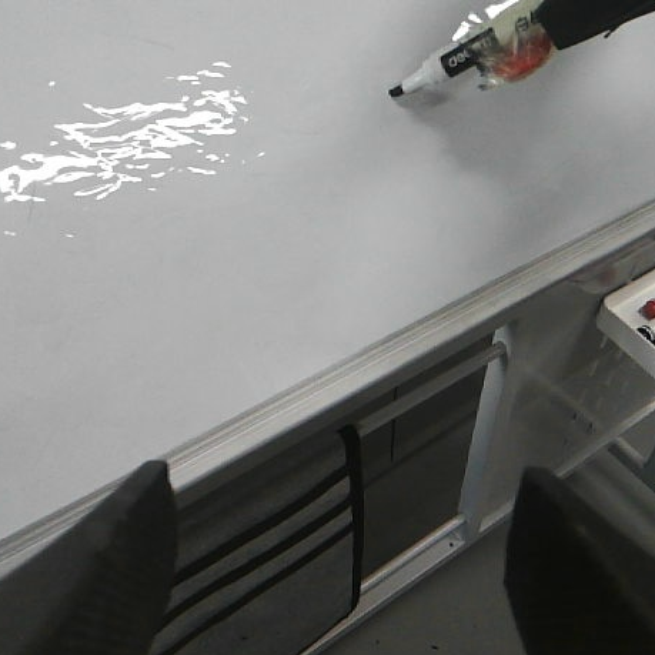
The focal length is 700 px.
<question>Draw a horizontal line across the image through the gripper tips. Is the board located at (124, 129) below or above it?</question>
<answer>Above</answer>
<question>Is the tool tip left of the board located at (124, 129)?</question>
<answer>No</answer>
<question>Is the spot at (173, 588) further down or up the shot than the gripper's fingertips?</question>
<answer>Down</answer>
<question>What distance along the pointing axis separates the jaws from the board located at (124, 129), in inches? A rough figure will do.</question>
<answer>8 in</answer>
